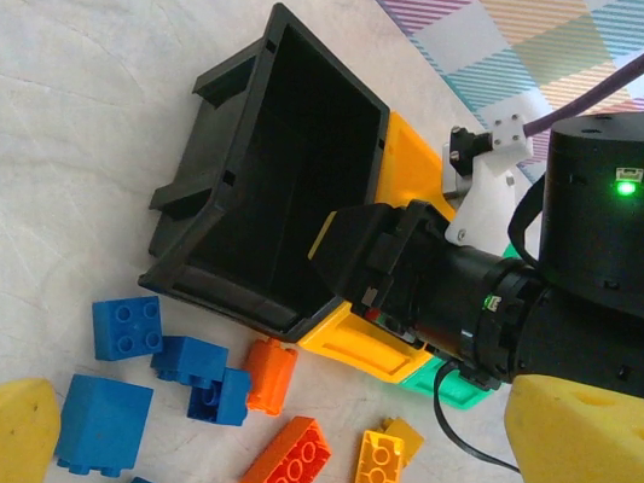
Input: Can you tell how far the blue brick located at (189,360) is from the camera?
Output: 26.2cm
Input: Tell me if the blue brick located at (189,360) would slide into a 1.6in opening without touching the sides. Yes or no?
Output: Yes
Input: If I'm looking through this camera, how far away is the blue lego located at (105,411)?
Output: 22.6cm
